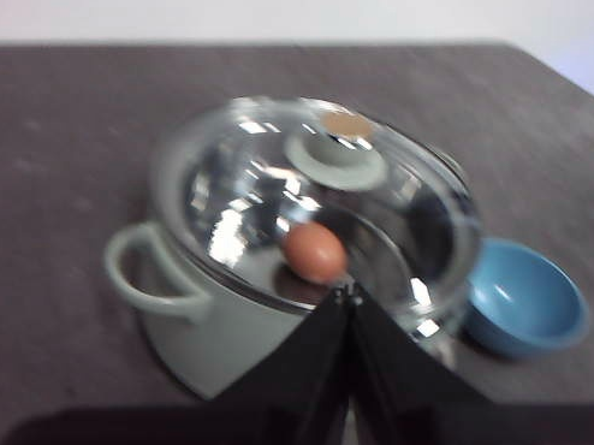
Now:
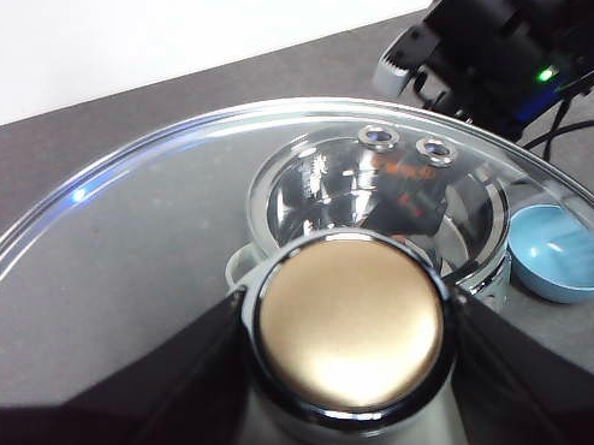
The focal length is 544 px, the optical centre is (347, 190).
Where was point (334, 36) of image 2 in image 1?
[277, 41]
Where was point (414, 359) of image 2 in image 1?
moved
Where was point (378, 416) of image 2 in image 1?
moved
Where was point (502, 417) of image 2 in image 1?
on the gripper
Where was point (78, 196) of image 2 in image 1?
out of view
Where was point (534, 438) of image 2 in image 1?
on the gripper
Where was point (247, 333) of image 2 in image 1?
on the gripper
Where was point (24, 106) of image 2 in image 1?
out of view
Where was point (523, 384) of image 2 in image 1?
on the gripper
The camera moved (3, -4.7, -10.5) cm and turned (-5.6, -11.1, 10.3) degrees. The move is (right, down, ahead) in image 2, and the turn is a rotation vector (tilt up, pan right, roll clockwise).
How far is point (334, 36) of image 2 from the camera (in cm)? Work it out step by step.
Match in image 1: (277, 41)
Lens distortion: small
Without the rotation = (277, 41) rotated by (5.6, 11.1, -10.3) degrees = (351, -10)
Parallax in y = -10 − 36 = -46 px
Pixels from centre = -10 − 190 = -200 px
Depth = (focal length × move down − pixels from centre × move ahead) ÷ parallax = (544 × (-4.7) − (-200) × (-10.5)) ÷ (-46) = (-2556.8 − 2100) ÷ (-46) = -4656.8 ÷ (-46) = 101.2 cm
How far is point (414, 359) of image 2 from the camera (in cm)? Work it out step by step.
Match in image 1: it moved, so can't triangulate
Depth by eye ≈ 10.0 cm
